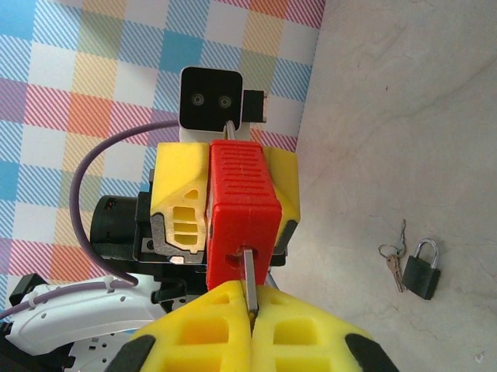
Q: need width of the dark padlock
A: 29 mm
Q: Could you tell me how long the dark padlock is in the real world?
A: 51 mm
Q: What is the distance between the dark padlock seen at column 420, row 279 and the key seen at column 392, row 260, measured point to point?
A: 51 mm
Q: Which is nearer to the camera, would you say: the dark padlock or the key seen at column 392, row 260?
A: the dark padlock
